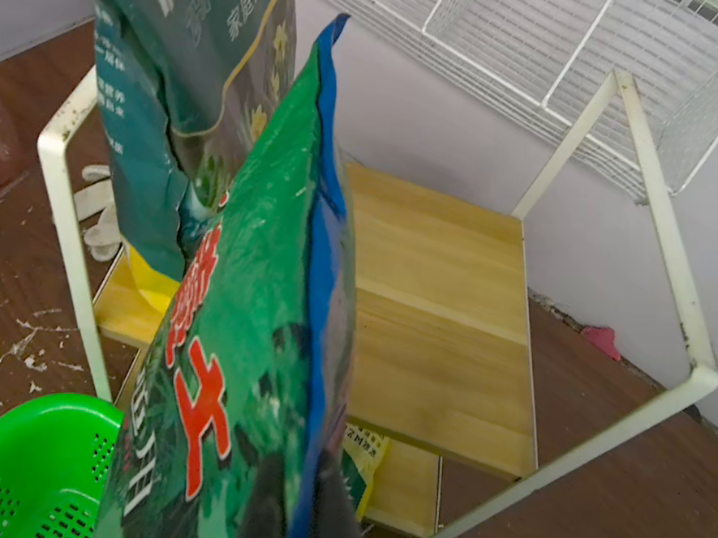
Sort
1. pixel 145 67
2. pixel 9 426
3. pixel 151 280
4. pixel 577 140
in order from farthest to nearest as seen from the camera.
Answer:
pixel 577 140, pixel 9 426, pixel 151 280, pixel 145 67

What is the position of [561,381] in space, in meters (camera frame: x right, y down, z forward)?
(0.225, 0.113, 0.688)

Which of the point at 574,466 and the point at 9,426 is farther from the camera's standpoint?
the point at 9,426

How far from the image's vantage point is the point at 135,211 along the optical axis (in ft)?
0.799

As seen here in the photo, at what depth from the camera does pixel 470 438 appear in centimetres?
37.3

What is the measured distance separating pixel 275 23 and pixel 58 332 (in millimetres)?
391

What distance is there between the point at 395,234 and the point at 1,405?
0.369 meters

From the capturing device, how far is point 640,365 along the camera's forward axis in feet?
2.380

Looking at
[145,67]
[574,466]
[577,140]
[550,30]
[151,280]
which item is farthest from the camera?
[550,30]

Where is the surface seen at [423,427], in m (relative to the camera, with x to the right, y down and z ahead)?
(0.037, 0.088, 0.366)

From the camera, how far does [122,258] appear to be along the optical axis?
34.5 centimetres

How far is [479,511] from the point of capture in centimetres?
41.7

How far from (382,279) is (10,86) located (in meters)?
0.557

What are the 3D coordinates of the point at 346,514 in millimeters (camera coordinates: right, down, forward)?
(-2, 30, 78)

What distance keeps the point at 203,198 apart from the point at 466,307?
0.252 m

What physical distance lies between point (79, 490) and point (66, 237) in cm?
28.6

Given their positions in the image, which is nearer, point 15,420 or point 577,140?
point 15,420

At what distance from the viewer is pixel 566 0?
0.507m

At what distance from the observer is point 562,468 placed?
1.121ft

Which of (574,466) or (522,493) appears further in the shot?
(522,493)

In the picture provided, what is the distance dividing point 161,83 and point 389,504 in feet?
1.413

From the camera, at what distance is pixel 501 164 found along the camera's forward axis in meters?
0.651

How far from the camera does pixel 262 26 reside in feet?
0.799
